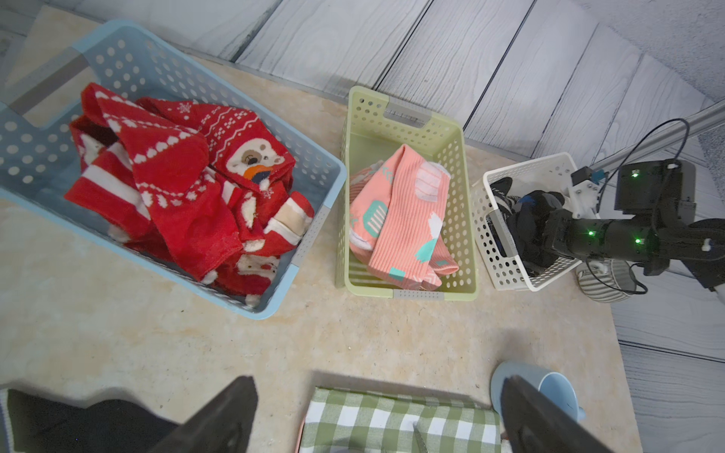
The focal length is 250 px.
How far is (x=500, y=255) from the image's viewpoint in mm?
447

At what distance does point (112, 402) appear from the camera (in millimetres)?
254

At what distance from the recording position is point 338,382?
1.141 feet

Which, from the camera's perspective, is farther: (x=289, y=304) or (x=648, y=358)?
(x=648, y=358)

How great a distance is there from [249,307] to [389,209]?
21.6 cm

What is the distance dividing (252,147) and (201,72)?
0.315ft

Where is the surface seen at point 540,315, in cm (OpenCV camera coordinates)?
(34.9, 14.5, 52.4)

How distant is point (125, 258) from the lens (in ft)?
0.964

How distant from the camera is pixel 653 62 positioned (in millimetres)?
434

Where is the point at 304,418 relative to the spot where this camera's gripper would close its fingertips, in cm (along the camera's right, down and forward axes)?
(-8.2, 15.2, 21.2)

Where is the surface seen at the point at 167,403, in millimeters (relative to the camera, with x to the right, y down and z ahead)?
(-222, 166, 274)

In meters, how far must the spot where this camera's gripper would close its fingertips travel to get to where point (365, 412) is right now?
0.289

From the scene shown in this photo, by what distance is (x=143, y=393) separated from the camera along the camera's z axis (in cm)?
26.9

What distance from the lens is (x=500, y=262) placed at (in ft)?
1.487

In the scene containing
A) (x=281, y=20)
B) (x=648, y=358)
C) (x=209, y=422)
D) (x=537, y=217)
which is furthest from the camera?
(x=648, y=358)

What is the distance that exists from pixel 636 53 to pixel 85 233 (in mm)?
775

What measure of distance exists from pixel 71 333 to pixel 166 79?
0.297 m

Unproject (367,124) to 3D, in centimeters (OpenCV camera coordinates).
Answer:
(-0.7, -18.7, 43.9)

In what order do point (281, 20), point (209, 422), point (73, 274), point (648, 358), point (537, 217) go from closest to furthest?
1. point (209, 422)
2. point (73, 274)
3. point (281, 20)
4. point (537, 217)
5. point (648, 358)

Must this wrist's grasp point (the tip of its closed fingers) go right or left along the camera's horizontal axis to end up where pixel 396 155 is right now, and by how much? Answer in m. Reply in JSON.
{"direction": "right", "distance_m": 0.036}

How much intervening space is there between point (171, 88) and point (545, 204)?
1.931 ft

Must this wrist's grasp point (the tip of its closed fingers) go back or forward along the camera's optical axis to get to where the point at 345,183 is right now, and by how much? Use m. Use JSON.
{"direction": "forward", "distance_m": 0.241}

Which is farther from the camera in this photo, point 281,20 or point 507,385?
point 281,20

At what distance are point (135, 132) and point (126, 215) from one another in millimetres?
74

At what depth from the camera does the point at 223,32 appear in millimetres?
380

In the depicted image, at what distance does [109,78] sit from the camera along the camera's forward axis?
290mm
